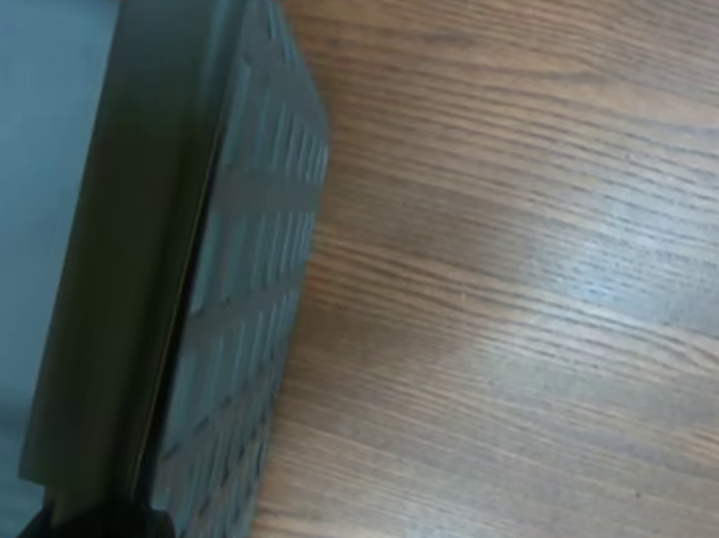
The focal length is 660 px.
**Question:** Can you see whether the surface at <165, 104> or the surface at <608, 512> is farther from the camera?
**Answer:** the surface at <608, 512>

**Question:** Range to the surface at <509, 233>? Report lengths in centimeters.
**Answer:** approximately 36.1cm

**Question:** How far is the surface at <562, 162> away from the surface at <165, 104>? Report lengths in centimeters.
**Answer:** approximately 28.7cm

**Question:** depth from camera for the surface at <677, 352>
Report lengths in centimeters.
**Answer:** approximately 34.8cm

